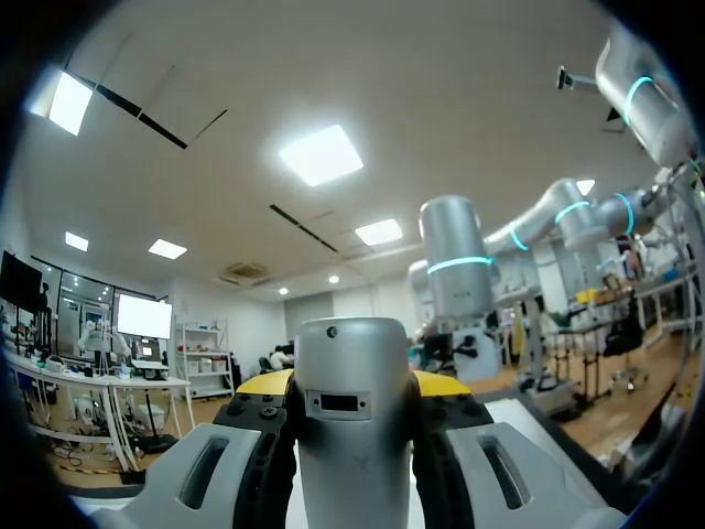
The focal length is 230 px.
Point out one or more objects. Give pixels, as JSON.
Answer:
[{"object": "probe", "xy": [355, 423]}]

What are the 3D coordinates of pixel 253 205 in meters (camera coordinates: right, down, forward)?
(-1.235, -0.796, 2.500)

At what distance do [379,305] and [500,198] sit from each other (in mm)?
3590

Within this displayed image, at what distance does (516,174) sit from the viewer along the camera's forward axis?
231.5cm

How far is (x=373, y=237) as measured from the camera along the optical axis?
368.9 cm

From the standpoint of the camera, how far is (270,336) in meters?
5.720

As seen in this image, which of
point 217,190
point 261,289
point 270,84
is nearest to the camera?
point 270,84

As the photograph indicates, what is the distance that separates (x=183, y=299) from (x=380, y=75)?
5170 millimetres

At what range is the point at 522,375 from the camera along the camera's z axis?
174.4 centimetres

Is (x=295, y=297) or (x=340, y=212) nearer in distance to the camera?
(x=340, y=212)

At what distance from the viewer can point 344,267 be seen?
15.198 feet

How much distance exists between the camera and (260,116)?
141.8 centimetres

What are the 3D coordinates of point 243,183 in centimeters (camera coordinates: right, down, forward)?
(-119.5, -93.4, 211.5)

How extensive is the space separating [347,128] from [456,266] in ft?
6.156

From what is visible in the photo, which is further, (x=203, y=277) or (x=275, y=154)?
(x=203, y=277)

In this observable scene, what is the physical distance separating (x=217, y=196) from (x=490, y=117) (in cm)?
294.3

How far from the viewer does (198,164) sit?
66.08 inches

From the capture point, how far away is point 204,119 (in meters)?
1.249
